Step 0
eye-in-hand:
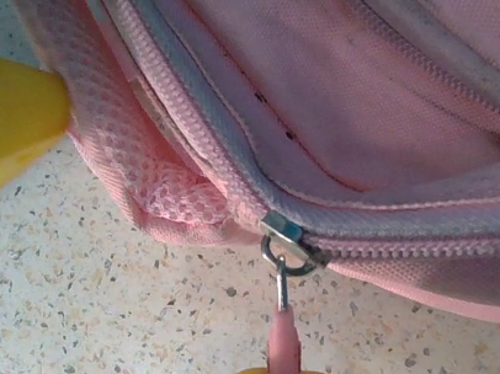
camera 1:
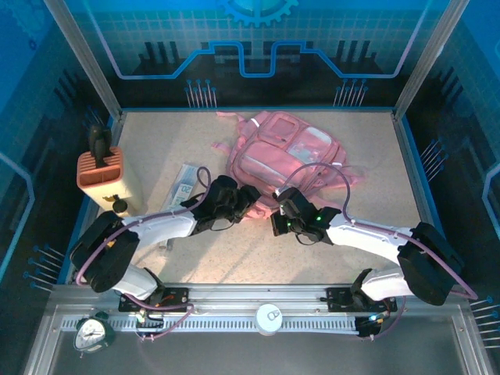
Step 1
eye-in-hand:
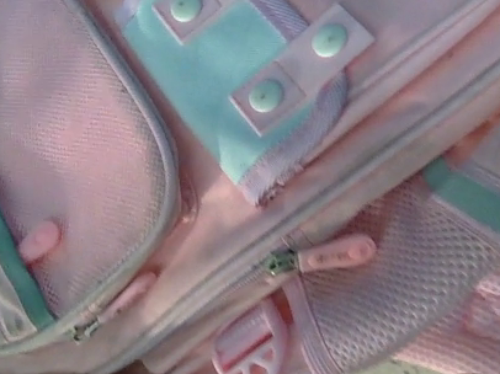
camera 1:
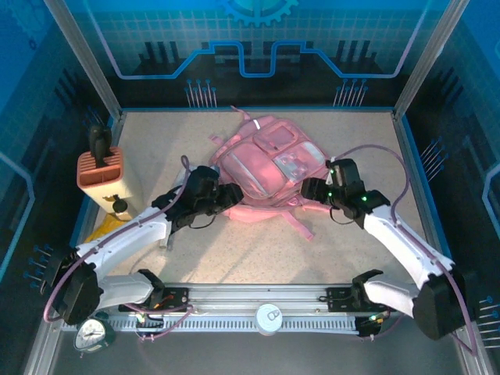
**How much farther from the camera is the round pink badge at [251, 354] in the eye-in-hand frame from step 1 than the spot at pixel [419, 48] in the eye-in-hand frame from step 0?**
0.050 metres.

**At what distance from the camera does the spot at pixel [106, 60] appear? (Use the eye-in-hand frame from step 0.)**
0.127 metres.

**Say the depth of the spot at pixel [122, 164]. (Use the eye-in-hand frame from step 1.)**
0.211 metres.

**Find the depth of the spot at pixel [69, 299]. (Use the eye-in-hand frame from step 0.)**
0.186 metres.

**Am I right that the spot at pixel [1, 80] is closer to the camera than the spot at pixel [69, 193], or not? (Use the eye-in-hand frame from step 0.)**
Yes.

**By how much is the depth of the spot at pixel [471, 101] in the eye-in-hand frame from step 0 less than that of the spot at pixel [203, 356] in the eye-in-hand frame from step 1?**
0.078 metres.

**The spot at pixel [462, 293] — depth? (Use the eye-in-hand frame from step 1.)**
0.156 metres.

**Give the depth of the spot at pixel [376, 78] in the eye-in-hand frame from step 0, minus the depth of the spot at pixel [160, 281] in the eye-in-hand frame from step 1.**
-0.065 metres.

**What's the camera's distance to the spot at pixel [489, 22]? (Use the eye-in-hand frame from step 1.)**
0.175 metres.

